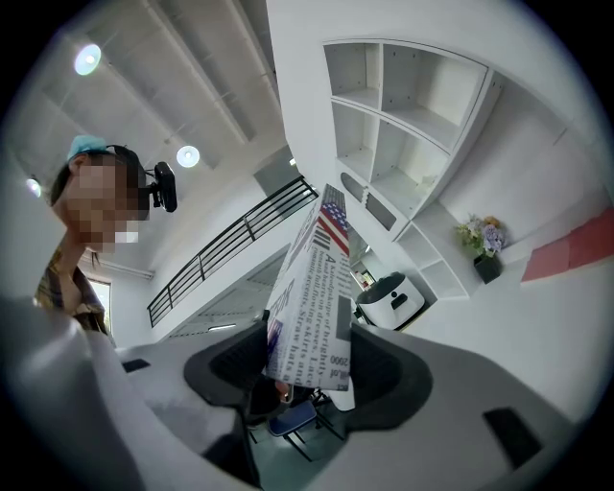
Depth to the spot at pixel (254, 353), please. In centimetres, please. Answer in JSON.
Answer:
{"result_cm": 6.8}
